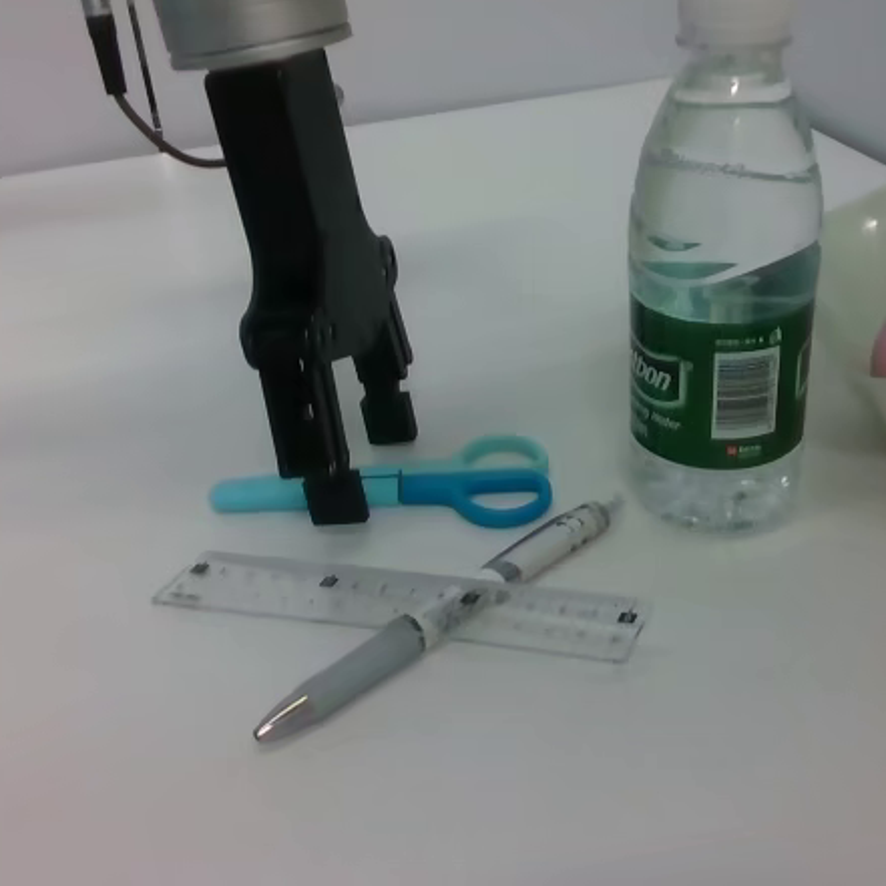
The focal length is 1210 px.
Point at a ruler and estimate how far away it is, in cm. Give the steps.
Position in the image: (537, 619)
Opposite edges: (173, 579), (639, 631)
Size in the image = √((639 - 173)² + (631 - 579)²) = 469 px
Physical size ≈ 15.6 cm
Distance from the camera = focal length · physical size / size in the image = 1210 · 15.6 / 469 = 40.2 cm
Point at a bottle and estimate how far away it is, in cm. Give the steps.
Position in the image: (724, 228)
Opposite edges: (629, 239), (818, 252)
Size in the image = √((818 - 629)² + (252 - 239)²) = 189 px
Physical size ≈ 5.8 cm
Distance from the camera = focal length · physical size / size in the image = 1210 · 5.8 / 189 = 37.1 cm
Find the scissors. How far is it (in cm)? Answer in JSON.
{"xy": [451, 483], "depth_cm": 44.2}
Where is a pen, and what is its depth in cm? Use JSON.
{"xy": [406, 639], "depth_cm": 36.5}
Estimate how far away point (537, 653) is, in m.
0.37
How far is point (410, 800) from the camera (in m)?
0.32
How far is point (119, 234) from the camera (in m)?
0.68
